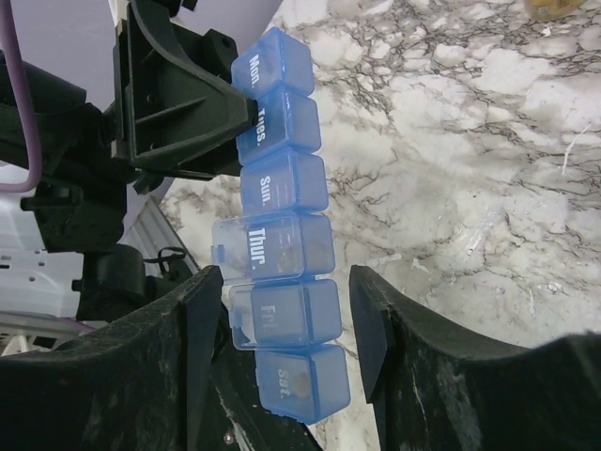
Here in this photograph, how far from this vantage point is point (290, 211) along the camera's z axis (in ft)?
0.516

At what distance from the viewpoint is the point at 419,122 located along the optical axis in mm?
360

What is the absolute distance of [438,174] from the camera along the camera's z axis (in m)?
0.328

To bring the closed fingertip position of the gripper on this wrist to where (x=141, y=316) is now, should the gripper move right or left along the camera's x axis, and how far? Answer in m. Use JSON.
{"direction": "left", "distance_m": 0.034}

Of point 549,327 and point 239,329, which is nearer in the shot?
point 239,329

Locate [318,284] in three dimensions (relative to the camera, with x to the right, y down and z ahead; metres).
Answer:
(0.007, 0.024, 0.153)

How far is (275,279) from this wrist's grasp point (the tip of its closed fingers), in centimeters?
1.1

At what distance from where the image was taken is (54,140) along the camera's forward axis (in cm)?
25.8

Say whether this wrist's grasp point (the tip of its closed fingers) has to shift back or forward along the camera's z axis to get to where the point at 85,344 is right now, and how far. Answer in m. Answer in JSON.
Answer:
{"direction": "back", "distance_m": 0.076}

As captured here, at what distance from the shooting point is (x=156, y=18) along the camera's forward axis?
215mm

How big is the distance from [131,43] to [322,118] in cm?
27.6

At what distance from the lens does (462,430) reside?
0.058 m

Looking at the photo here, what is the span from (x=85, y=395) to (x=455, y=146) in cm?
33.4

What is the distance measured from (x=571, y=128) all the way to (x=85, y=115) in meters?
0.355

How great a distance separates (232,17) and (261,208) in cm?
59.7

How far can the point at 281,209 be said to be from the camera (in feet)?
0.523

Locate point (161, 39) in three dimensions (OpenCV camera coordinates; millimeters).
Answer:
(-79, -105, 206)

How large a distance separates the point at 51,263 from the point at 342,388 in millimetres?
351

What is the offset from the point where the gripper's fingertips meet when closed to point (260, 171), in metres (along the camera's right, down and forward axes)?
(-0.012, -0.044, 0.021)

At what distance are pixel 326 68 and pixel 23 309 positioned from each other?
44.3 cm

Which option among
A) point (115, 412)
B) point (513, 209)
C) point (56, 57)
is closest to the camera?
point (115, 412)

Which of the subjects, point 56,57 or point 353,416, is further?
point 56,57

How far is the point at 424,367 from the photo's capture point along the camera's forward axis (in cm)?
6.4

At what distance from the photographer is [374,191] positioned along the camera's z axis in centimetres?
36.8

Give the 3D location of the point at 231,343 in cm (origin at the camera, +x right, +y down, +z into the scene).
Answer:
(-8.2, 13.4, 42.6)

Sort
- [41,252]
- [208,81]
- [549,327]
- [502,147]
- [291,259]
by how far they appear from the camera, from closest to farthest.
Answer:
1. [291,259]
2. [208,81]
3. [549,327]
4. [502,147]
5. [41,252]

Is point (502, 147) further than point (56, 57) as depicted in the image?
No
